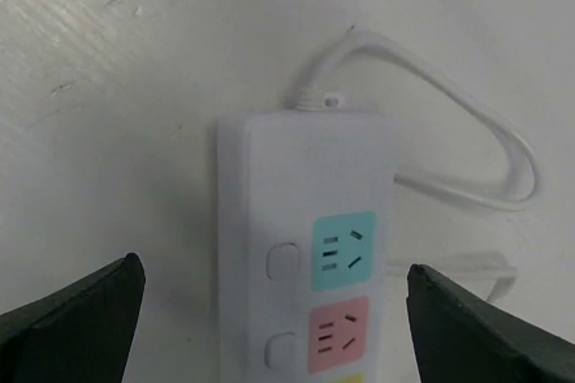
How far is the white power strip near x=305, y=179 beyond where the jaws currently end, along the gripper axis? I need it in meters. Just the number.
0.068
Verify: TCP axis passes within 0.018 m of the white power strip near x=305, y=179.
no
